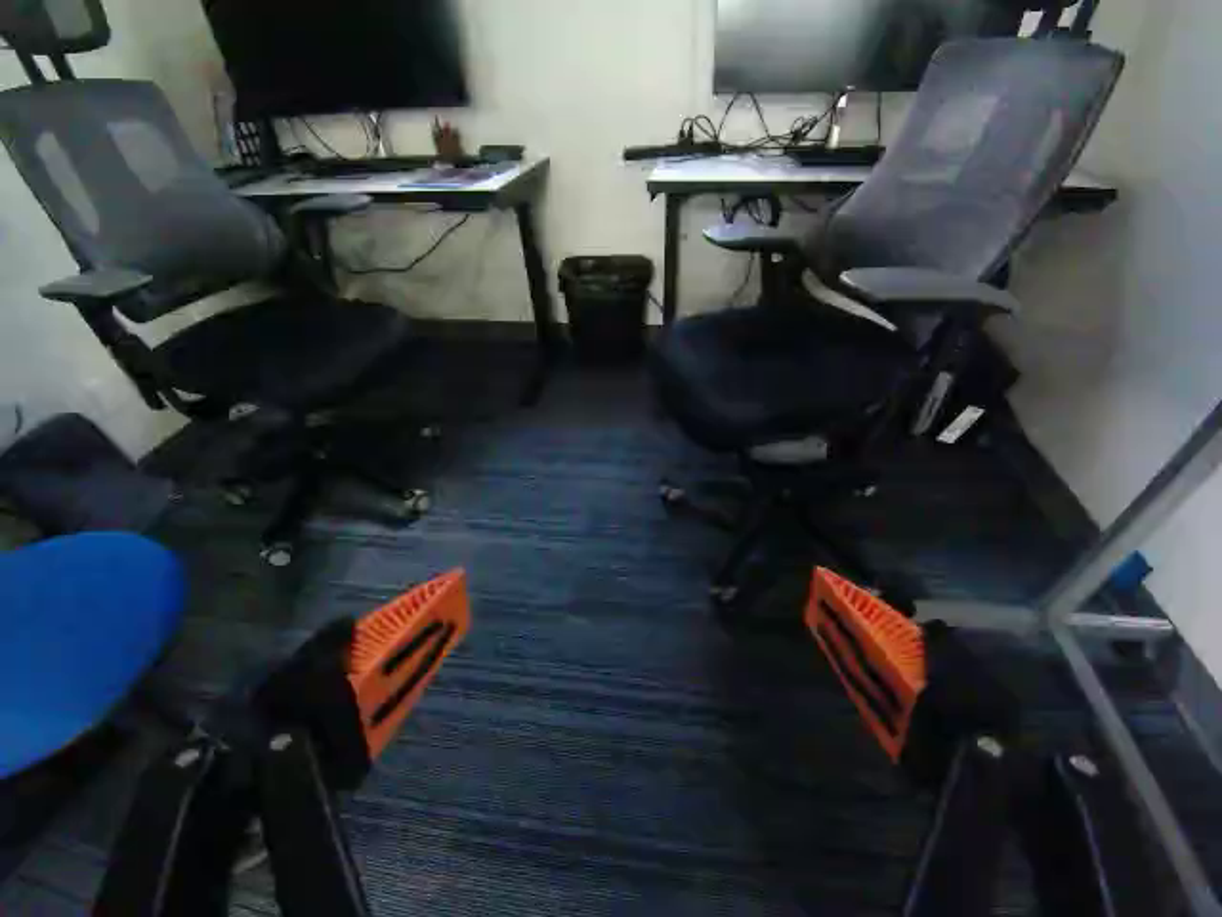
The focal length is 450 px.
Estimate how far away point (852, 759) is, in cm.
84.6
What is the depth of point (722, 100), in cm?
147.7
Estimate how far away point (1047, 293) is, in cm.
133.6
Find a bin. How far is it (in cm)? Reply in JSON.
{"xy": [608, 306], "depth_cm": 178.9}
